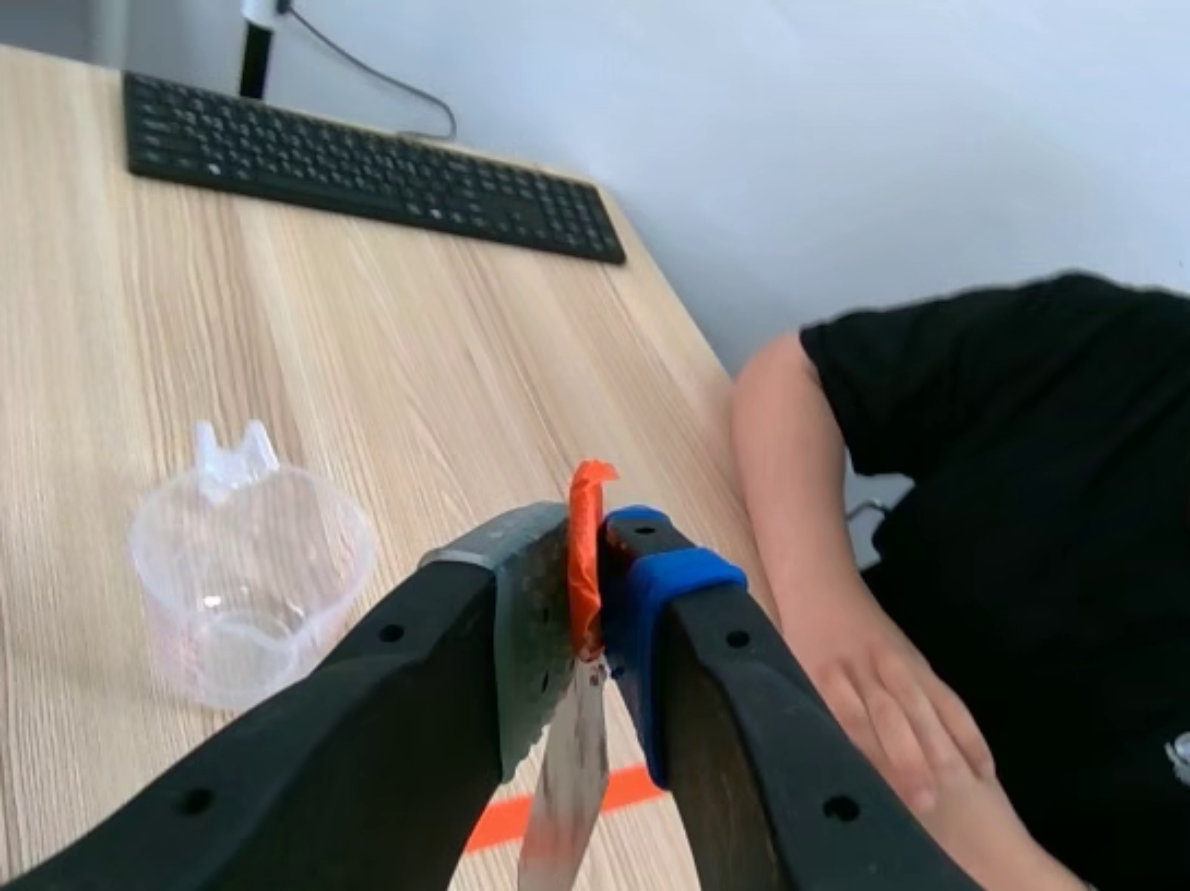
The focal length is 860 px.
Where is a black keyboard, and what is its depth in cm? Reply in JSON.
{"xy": [191, 136], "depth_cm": 63.1}
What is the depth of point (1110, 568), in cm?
56.2
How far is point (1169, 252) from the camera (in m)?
0.767
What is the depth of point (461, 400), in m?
0.600
